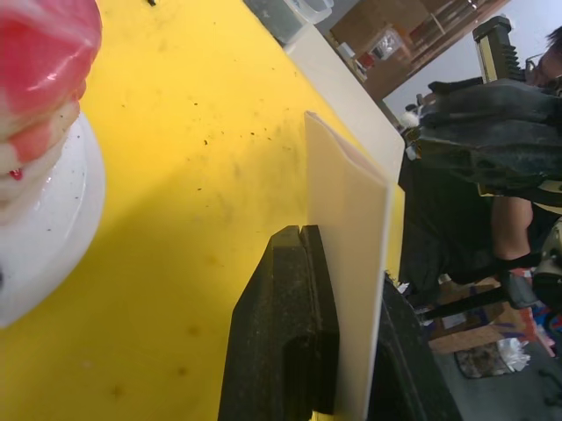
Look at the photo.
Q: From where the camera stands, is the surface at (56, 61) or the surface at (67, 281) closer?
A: Looks like the surface at (56, 61).
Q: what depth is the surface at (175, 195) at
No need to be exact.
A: Its depth is about 16 cm.
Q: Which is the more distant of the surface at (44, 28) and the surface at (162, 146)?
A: That's the surface at (162, 146).
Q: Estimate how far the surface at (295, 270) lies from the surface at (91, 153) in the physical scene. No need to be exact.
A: Close to 10 cm.
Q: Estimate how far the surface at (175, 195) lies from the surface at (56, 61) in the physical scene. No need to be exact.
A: ~9 cm
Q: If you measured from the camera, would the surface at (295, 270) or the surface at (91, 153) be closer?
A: Should be the surface at (295, 270).
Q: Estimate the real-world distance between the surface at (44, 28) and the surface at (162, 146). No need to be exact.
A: Looks like 10 cm.
